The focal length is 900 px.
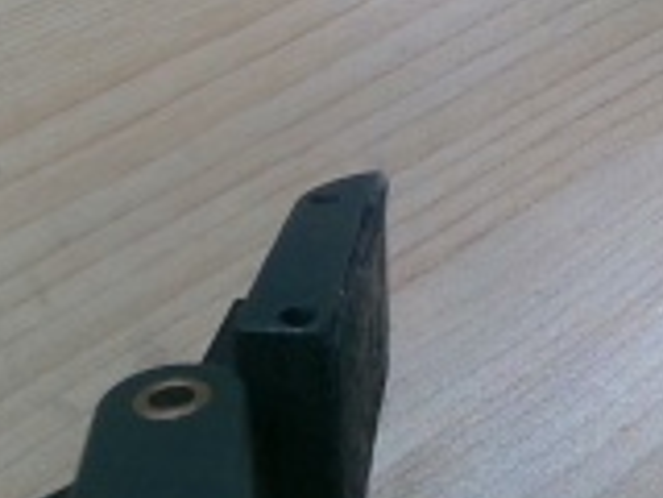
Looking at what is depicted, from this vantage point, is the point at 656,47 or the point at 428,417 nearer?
the point at 428,417

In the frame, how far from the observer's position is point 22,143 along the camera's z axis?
0.19m

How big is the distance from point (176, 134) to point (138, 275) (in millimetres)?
32

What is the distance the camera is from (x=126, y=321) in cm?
16.7

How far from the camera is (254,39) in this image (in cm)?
19.8

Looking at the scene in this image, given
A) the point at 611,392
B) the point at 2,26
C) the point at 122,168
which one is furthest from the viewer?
the point at 2,26

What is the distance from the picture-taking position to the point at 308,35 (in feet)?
0.65

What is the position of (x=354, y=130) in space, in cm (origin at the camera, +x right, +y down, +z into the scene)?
(0.5, -2.4, 18.2)

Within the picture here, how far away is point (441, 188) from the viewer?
174 mm

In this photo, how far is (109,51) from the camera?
0.20m

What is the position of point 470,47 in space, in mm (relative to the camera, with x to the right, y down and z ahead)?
(30, -44, 191)

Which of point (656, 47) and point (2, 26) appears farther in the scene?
point (2, 26)

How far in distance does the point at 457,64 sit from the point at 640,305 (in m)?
0.07

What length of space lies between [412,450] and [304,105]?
0.08 m

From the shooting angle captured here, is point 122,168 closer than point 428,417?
No

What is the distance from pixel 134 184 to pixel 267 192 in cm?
2.6

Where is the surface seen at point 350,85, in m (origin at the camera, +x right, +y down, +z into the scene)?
(0.004, -0.034, 0.189)

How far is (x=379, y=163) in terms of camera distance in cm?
17.8

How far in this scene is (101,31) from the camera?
0.20 m

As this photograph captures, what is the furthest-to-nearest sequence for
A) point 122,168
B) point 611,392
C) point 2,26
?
point 2,26
point 122,168
point 611,392

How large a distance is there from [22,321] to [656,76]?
13.3 centimetres

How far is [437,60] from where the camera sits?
0.19m

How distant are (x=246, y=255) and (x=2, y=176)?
53 mm
